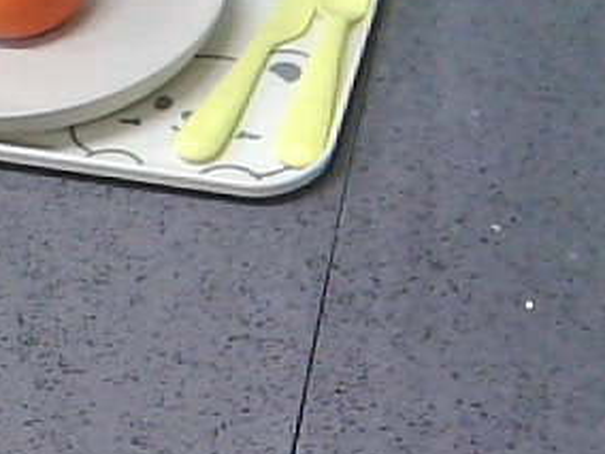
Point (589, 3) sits 22 inches from the camera.
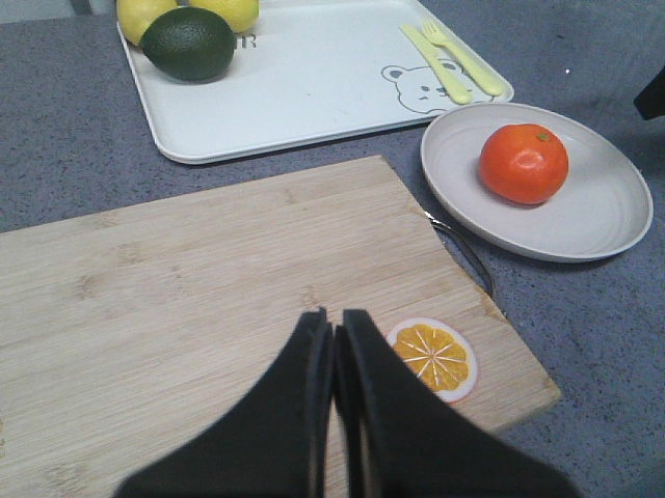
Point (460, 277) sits 14 inches from the camera.
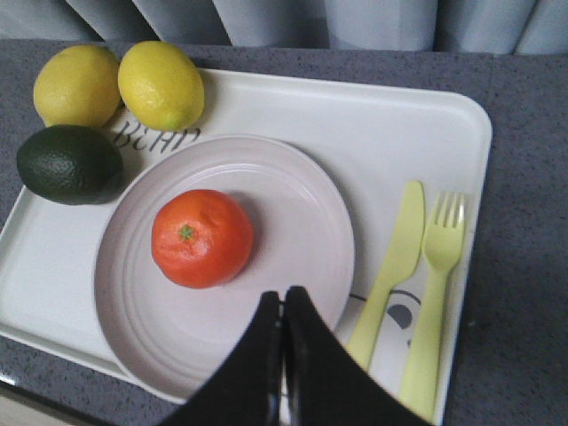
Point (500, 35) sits 13 inches from the camera.
